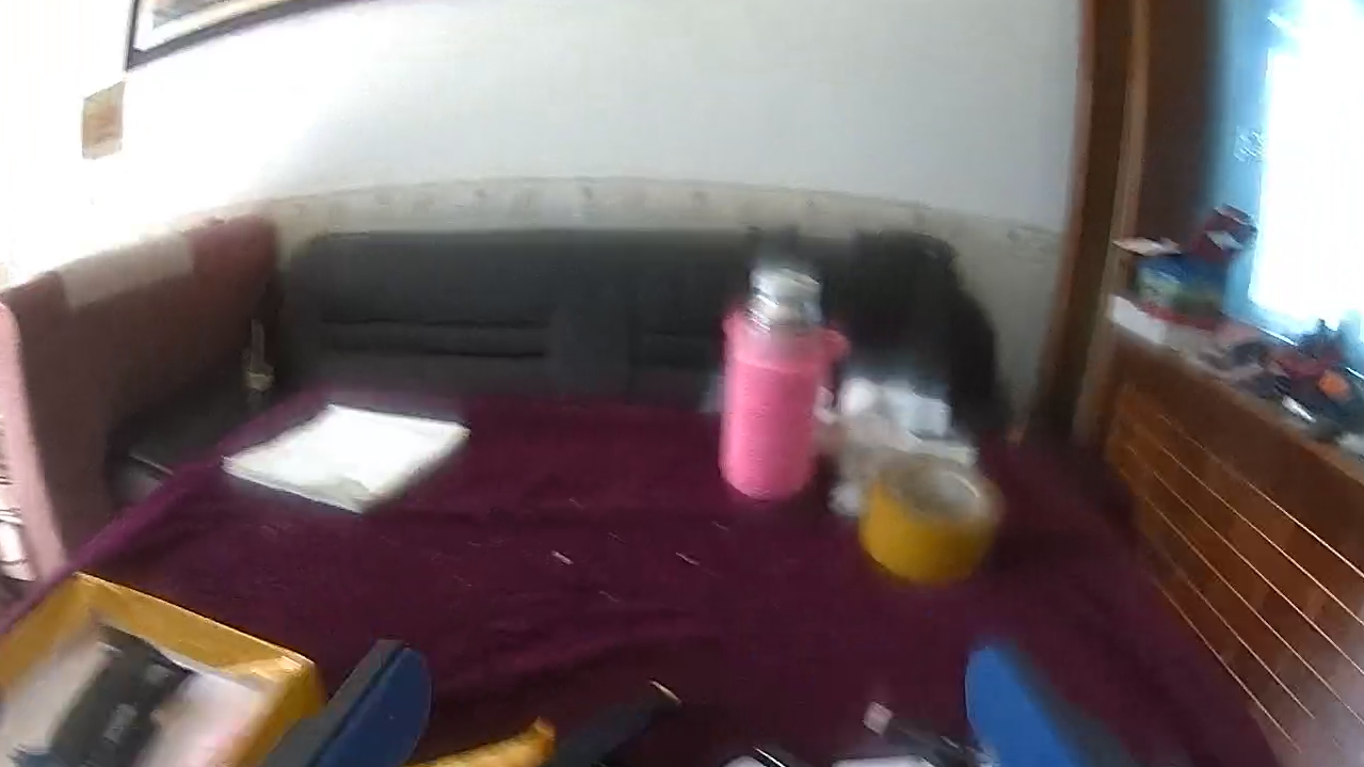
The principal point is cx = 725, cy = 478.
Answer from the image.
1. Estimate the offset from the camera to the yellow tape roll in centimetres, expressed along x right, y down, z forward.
(16.8, 3.7, 44.7)
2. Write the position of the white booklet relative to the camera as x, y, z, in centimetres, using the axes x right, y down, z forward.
(-31.8, -0.5, 55.1)
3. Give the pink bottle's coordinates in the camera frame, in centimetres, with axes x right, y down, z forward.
(6.8, -8.7, 50.3)
